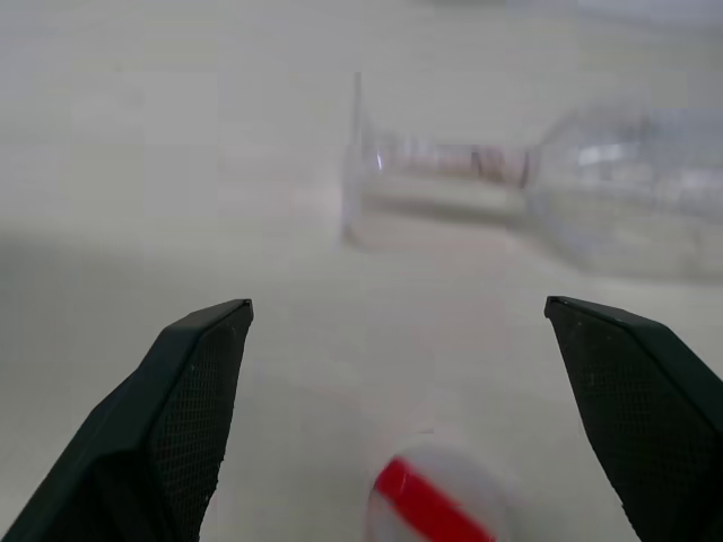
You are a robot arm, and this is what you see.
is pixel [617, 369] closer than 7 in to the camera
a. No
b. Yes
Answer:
b
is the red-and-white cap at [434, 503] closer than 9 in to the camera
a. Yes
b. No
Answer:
a
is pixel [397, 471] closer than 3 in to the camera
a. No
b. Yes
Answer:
a
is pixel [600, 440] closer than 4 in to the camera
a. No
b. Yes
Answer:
b
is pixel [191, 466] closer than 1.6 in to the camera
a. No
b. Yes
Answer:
a
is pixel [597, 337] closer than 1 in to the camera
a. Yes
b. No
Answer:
b
